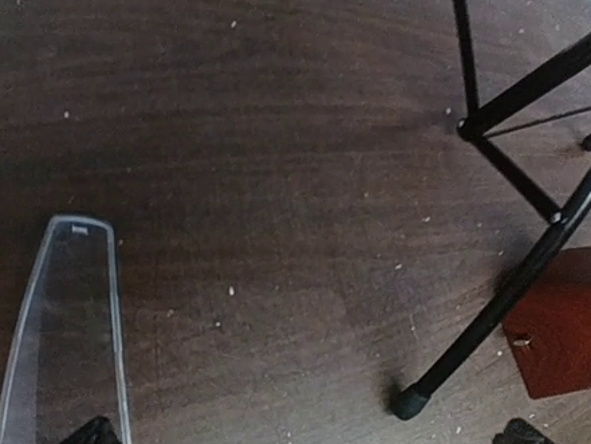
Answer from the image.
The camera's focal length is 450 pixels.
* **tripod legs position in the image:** (513, 289)
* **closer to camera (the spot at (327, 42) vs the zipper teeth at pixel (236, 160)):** no zipper teeth visible
